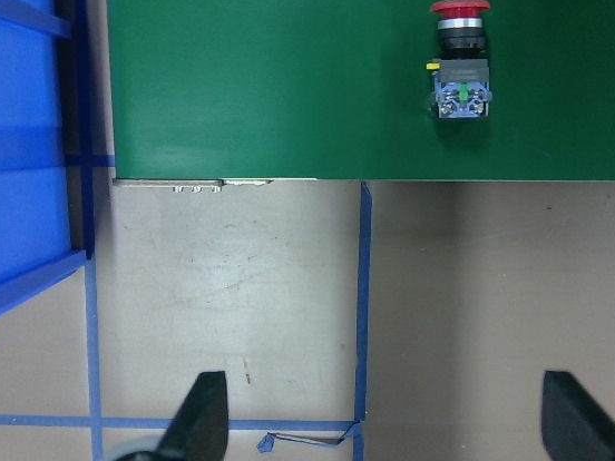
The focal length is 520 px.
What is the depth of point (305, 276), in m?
0.457
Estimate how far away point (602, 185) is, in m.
0.451
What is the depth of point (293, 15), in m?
0.362
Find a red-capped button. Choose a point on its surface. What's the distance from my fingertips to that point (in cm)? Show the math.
Where the fingertips would meet: pixel (389, 381), depth ≈ 16.0 cm
Red-capped button: pixel (469, 7), depth ≈ 35.1 cm
Forward = object depth - fingertip depth = 35.1 - 16.0 = 19.1 cm
Right of the fingertips ≈ 6.9 cm
Down from the fingertips ≈ -18.6 cm
Distance = sqrt(forward^2 + right^2 + down^2) = sqrt(19.1^2 + 6.9^2 + (-18.6)^2) = 27.5 cm
